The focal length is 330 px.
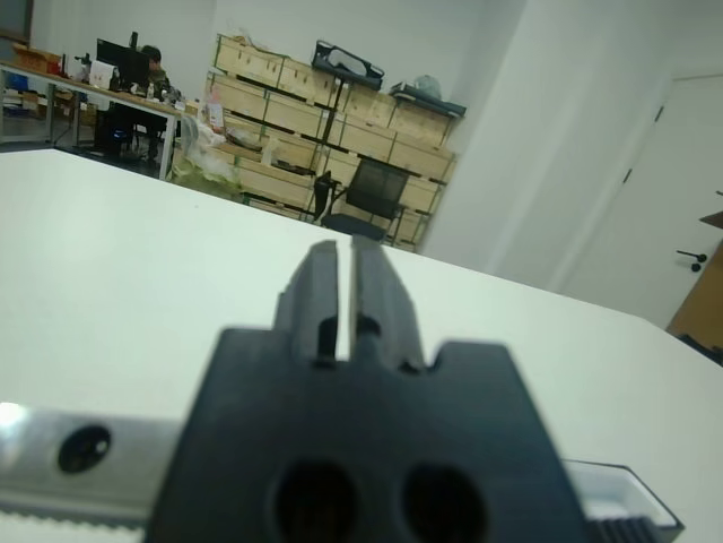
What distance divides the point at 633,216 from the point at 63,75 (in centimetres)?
435.0

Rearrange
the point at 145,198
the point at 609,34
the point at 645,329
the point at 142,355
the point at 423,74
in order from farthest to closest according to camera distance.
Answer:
the point at 423,74 → the point at 609,34 → the point at 645,329 → the point at 145,198 → the point at 142,355

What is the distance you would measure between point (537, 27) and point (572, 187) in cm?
112.6

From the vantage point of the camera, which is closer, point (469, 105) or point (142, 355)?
point (142, 355)

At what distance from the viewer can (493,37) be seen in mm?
2473

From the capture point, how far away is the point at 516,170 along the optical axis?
97.55 inches

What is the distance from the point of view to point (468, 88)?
2655 mm

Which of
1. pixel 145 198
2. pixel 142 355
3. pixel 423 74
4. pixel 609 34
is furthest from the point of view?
pixel 423 74

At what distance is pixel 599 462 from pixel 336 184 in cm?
232.2

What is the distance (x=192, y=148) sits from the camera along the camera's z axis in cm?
217.7

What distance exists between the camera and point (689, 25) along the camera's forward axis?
214.5 centimetres

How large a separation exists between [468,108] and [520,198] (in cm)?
80.2

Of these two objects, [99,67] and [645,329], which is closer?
[645,329]

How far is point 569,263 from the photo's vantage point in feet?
8.790

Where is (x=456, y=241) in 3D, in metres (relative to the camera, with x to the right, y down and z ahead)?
(0.918, -0.251, 2.654)

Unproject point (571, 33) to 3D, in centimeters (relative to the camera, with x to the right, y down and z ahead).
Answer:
(154.6, -161.5, 220.1)

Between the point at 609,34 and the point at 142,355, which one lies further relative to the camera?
the point at 609,34

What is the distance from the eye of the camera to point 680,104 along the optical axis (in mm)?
2118

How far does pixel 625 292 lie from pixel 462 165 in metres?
1.364

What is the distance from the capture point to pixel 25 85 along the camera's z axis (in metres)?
3.024

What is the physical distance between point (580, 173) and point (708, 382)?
8.101 ft

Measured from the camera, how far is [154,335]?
24.4 centimetres

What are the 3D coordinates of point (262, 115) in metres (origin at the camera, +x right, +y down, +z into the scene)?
(-0.575, -1.144, 2.428)
